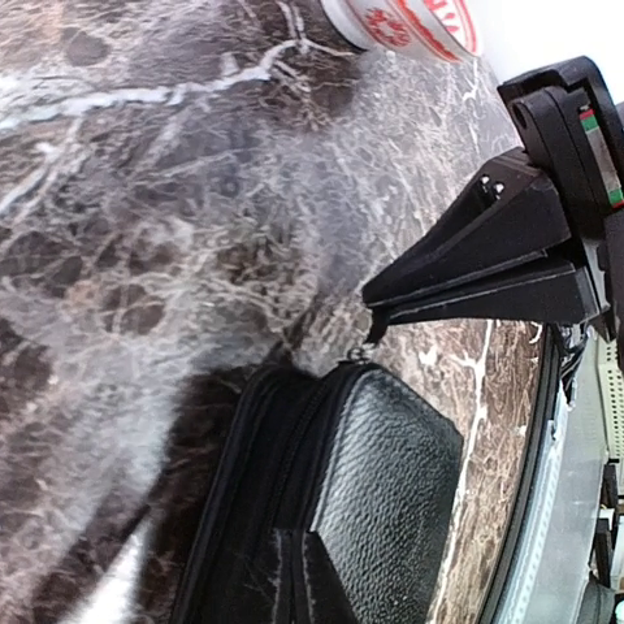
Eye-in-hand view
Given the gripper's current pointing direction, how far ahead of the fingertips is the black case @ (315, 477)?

1.9 cm more.

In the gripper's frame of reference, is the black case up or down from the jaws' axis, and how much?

Shift 0.5 cm up to line up.

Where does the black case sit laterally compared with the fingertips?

That's 0.6 cm right.

